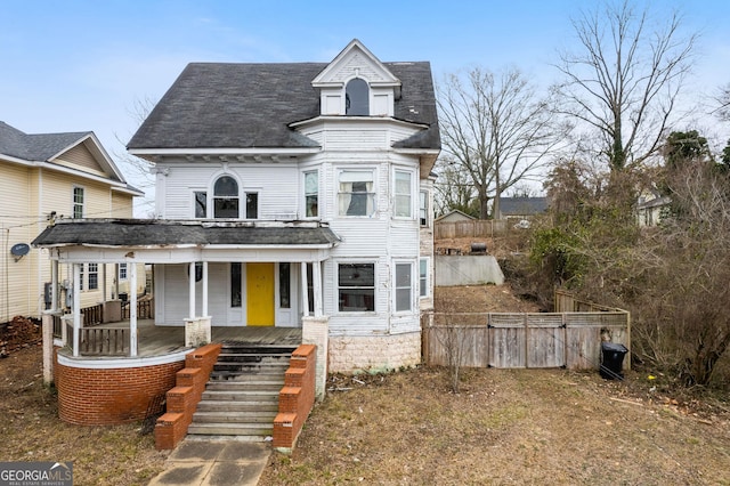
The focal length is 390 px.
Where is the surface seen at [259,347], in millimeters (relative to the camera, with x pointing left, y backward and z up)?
(2724, -10086, -2694)

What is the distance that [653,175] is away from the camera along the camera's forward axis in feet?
65.1

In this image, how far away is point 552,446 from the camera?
24.3ft

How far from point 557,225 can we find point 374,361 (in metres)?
14.6

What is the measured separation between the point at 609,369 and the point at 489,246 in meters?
19.4

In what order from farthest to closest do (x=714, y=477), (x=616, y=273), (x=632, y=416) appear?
(x=616, y=273), (x=632, y=416), (x=714, y=477)

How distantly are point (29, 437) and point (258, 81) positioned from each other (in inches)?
477

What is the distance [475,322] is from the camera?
12.1 meters

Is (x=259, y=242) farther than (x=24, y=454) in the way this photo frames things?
Yes

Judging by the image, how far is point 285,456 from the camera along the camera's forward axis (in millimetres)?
7195

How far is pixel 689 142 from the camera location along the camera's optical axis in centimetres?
2289

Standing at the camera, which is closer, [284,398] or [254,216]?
[284,398]

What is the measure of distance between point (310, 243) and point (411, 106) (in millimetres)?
5953

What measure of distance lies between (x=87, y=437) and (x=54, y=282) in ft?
15.7

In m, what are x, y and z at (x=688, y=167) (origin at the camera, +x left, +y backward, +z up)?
(-15.66, -18.92, 3.67)

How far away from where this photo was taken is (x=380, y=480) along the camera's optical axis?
6457mm

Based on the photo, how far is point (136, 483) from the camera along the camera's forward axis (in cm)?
640

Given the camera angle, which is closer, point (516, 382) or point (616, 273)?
point (516, 382)

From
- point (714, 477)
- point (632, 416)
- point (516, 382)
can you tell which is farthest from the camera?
point (516, 382)

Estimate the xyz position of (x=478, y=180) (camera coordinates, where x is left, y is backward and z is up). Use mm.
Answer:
(-11020, -37938, 6036)

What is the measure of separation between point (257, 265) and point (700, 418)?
1184 cm

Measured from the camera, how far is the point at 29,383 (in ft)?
35.9

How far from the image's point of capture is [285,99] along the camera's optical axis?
1341 cm
